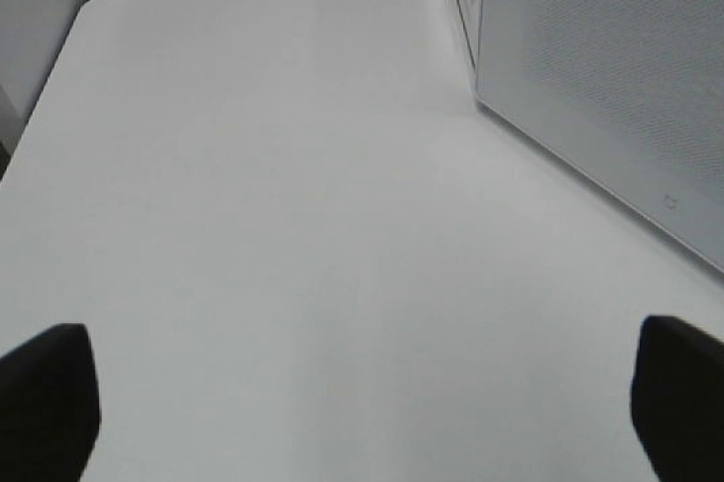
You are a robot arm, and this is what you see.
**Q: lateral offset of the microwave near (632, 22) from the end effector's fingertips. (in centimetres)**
right 14.7

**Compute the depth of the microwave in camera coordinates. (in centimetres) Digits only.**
36.2

